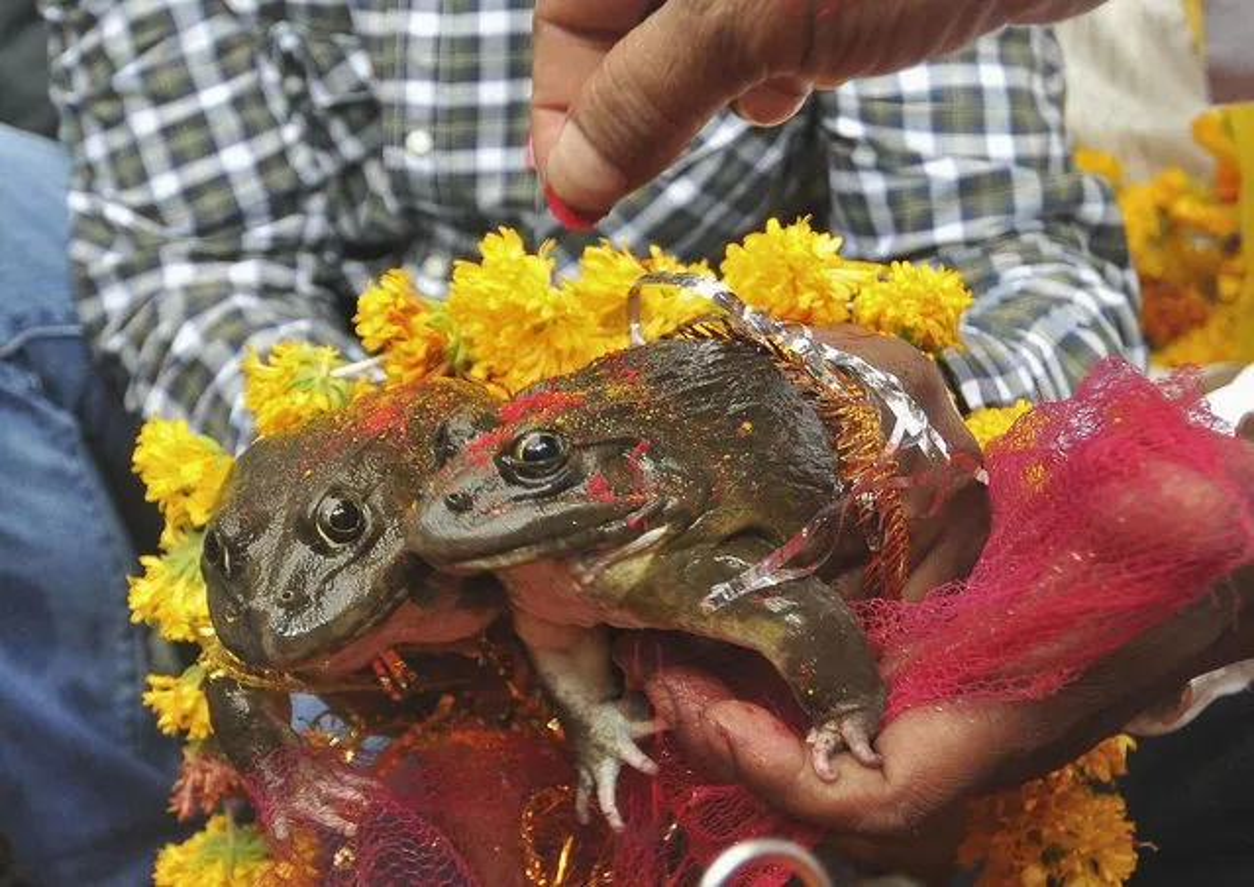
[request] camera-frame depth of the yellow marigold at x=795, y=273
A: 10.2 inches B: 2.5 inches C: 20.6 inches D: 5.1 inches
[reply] C
